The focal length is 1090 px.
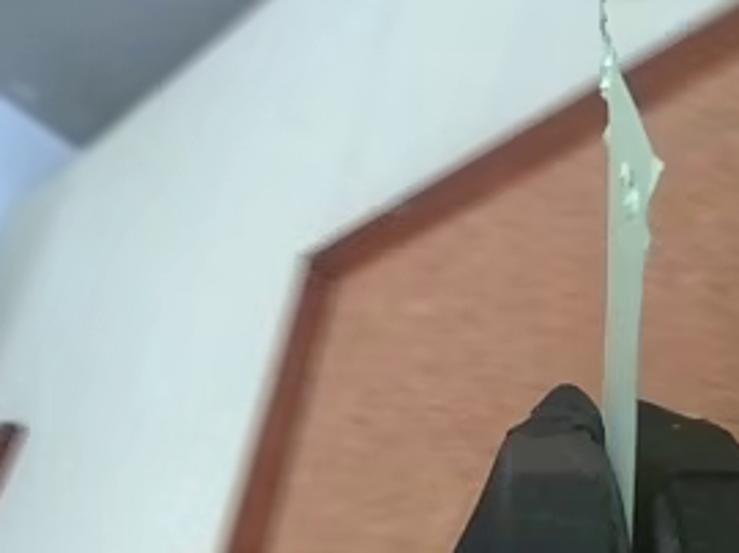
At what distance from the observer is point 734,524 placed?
6.8 cm

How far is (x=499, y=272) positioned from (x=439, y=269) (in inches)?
1.03

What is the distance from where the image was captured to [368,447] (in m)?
0.258

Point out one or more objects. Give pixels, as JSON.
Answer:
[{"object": "green note", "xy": [617, 225]}]

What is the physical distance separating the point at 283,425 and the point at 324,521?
0.046 metres

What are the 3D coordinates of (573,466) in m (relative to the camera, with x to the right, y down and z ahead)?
(0.015, 0.014, 0.076)

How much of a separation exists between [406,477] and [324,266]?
0.105 m

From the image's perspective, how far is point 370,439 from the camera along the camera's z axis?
258 millimetres

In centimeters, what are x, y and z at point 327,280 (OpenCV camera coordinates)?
(-1.2, 0.2, 32.6)

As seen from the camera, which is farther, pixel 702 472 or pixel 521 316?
pixel 521 316

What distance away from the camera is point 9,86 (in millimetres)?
833

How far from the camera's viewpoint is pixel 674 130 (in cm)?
23.7

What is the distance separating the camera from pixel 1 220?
2.612 feet

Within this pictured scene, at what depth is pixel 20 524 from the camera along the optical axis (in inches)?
17.15

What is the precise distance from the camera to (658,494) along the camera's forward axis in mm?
73

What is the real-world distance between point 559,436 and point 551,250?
0.170m
